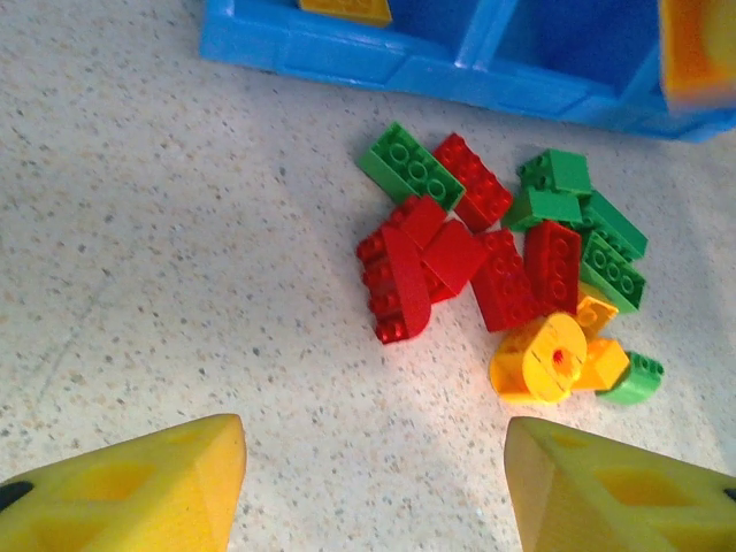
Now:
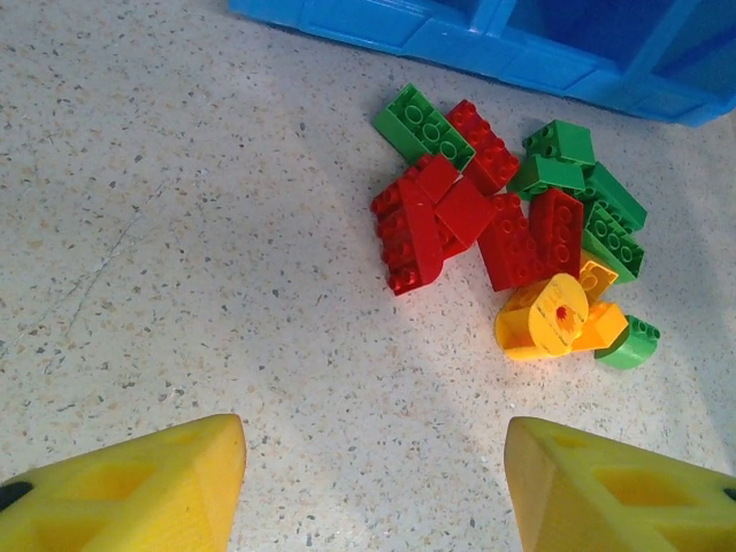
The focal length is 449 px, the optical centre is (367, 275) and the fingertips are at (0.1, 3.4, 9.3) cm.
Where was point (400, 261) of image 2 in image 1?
[386, 311]
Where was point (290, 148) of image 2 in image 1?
[270, 196]
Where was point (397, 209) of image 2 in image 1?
[381, 258]
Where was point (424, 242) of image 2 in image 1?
[410, 291]
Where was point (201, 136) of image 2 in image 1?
[175, 189]
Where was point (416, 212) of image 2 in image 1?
[401, 260]
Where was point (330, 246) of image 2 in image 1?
[313, 297]
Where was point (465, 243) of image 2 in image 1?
[454, 289]
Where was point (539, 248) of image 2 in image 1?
[534, 286]
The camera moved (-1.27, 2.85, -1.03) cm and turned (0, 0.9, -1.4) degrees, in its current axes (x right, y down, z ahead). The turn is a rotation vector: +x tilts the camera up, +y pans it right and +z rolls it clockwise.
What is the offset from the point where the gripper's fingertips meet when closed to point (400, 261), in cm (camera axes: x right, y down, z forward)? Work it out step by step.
Match in image 1: (386, 311)
Lens distortion: small
Without the rotation = (386, 311) rotated by (0, -0.9, 1.4) degrees = (378, 311)
Disparity in y = 311 - 261 = 50 px
Pixels from centre = 311 - 275 = 36 px
Depth = (focal length * move down - pixels from centre * move ahead) / disparity = (449 * 2.85 - 36 * (-1.03)) / 50 = (1279.65 - (-37.08)) / 50 = 1316.73 / 50 = 26.3 cm
Right of the camera = (x - centre x) * depth / focal length = (400 - 367) * 26.3 / 449 = 1.9 cm
Down from the camera = (y - centre y) * depth / focal length = (261 - 275) * 26.3 / 449 = -0.8 cm
From the fingertips = (right, down, depth) - fingertips = (1.9, -0.8, 26.3) - (0.1, 3.4, 9.3) = (1.8, -4.2, 17.0) cm
Would closing now pinch that exact spot? no
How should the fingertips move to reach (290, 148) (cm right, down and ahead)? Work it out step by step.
Match in image 1: (270, 196)
Lens distortion: small
Without the rotation = (270, 196) rotated by (0, -0.9, 1.4) degrees = (265, 193)
Disparity in y = 193 - 148 = 45 px
Pixels from centre = 193 - 275 = -82 px
Depth = (focal length * move down - pixels from centre * move ahead) / disparity = (449 * 2.85 - (-82) * (-1.03)) / 45 = (1279.65 - 84.46) / 45 = 1195.19 / 45 = 26.6 cm
Right of the camera = (x - centre x) * depth / focal length = (290 - 367) * 26.6 / 449 = -4.6 cm
Down from the camera = (y - centre y) * depth / focal length = (148 - 275) * 26.6 / 449 = -7.5 cm
From the fingertips = (right, down, depth) - fingertips = (-4.6, -7.5, 26.6) - (0.1, 3.4, 9.3) = (-4.7, -10.9, 17.3) cm
Would closing now pinch that exact spot? no
